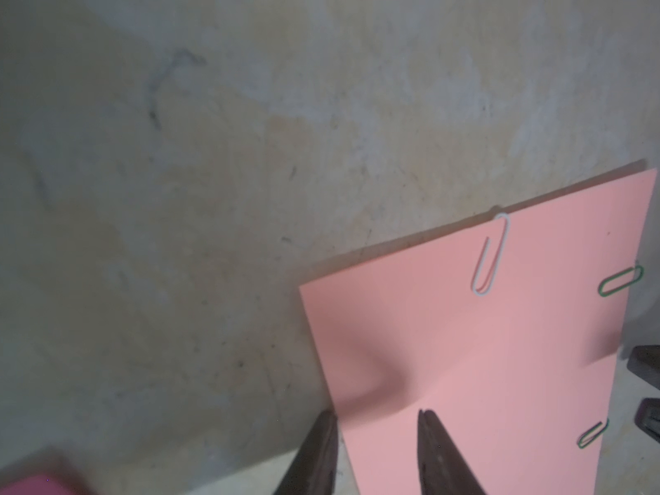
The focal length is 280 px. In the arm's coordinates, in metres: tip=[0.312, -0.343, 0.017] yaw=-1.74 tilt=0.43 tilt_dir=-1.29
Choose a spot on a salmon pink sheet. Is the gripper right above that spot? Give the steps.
Salmon pink sheet: pixel (499, 364)
Spot straight below the gripper: (369, 417)
Offset right in the image ≈ 0.057 m
Offset up in the image ≈ 0.006 m
Image right, in the arm's axes = (cos(yaw), sin(yaw)) = (cos(-1.74), sin(-1.74)) = (-0.168, -0.986)
Image up, in the arm's axes = (-sin(yaw), cos(yaw)) = (0.986, -0.168)
Move = offset right × image right + offset up × image up = 0.057 × (-0.168, -0.986) + 0.006 × (0.986, -0.168) = (-0.004, -0.057) m
New position = tip + move = (0.312, -0.343) + (-0.004, -0.057) = (0.308, -0.400) m
Length of the move = √((-0.004)² + (-0.057)²) = 0.057 m
Lined up (within 0.02 m)? 0.057 ≥ 0.02, so no
